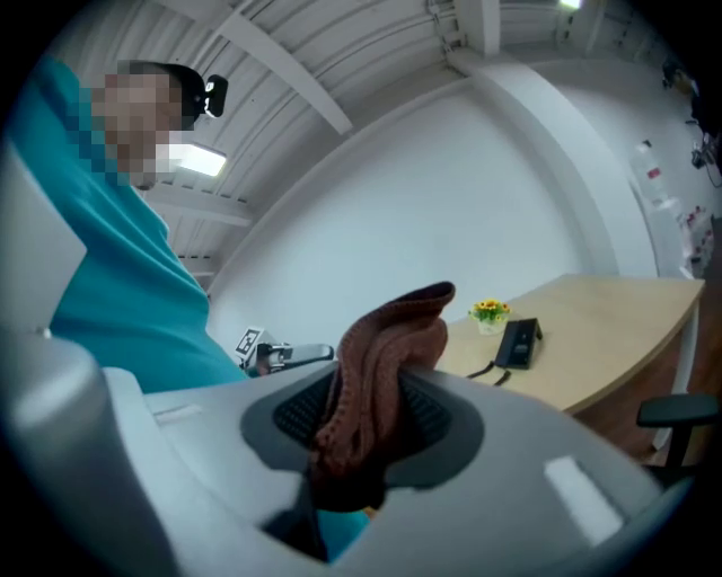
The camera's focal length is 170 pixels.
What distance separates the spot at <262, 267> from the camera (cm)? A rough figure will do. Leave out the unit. 202
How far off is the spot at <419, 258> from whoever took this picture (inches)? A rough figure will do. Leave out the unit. 49
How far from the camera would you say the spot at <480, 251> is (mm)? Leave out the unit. 1063
